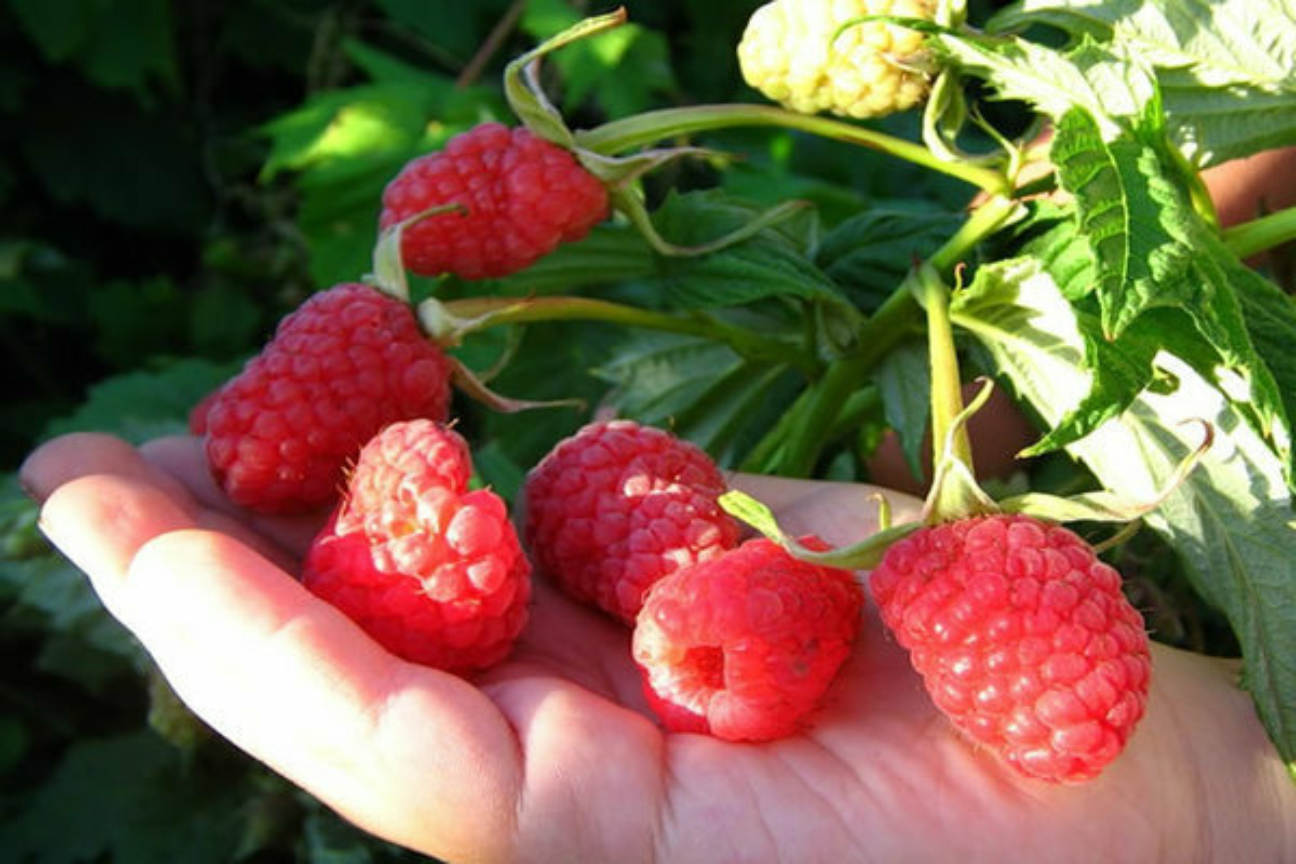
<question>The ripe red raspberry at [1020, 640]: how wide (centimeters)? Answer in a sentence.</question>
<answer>The estimated width of the ripe red raspberry at [1020, 640] is 2.7 centimeters.</answer>
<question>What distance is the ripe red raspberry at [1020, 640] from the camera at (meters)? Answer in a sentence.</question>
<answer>In this image, the depth of the ripe red raspberry at [1020, 640] is roughly 0.197 meters.</answer>
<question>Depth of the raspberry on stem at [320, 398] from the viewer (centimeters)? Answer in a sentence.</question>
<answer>The z-distance from the camera to the raspberry on stem at [320, 398] is 22.5 centimeters.</answer>
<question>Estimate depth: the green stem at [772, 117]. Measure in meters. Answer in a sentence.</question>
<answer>From where the picture was taken, the green stem at [772, 117] is about 0.231 meters away.</answer>
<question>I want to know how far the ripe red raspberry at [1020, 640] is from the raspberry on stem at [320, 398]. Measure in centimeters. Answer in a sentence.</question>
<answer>The estimated distance from the raspberry on stem at [320, 398] to the ripe red raspberry at [1020, 640] is 7.7 centimeters.</answer>
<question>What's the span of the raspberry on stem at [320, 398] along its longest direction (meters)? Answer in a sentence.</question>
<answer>Taking its longest dimension, the raspberry on stem at [320, 398] measures about 0.026 meters.</answer>
